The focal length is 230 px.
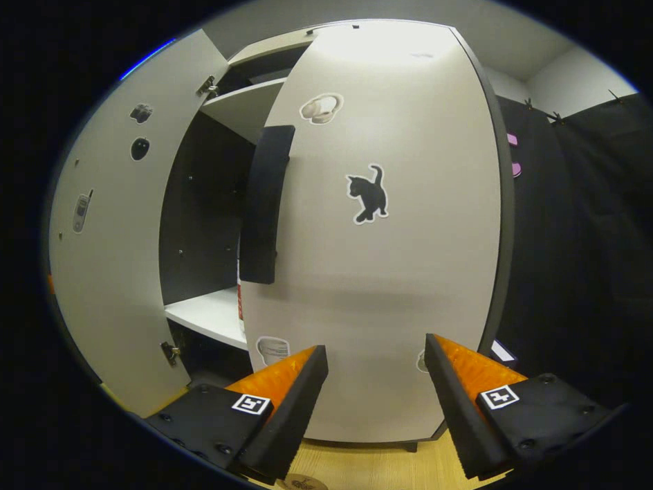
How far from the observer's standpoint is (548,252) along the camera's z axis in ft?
1.633

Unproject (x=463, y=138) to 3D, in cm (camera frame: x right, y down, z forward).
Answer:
(12.3, -11.9, 15.8)

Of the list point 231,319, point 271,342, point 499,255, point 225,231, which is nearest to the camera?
point 499,255

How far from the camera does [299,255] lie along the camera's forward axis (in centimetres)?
18.2

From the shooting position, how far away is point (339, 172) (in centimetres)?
17.4

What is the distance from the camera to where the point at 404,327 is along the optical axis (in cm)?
17.0

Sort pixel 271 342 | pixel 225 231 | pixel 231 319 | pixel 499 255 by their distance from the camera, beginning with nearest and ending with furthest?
1. pixel 499 255
2. pixel 271 342
3. pixel 231 319
4. pixel 225 231

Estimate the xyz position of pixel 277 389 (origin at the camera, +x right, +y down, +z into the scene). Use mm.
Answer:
(-28, 79, 86)

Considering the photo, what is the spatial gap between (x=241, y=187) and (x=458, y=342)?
1.937 feet

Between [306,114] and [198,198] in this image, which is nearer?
[306,114]

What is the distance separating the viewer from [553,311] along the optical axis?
0.470 metres

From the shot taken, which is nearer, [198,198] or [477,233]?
[477,233]

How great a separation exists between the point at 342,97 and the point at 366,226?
15.4 centimetres

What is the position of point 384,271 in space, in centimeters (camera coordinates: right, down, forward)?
(4.6, 2.4, 17.1)

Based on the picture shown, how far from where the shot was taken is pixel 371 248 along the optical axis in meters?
0.172

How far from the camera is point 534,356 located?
48.2 cm

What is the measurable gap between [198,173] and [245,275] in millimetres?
369

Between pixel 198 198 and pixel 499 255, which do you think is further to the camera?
pixel 198 198

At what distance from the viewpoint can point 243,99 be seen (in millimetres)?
319

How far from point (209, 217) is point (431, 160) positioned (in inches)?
17.79

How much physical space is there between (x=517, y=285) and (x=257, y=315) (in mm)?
802

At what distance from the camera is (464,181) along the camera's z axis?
15.9cm

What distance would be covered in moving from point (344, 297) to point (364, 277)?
0.081 ft
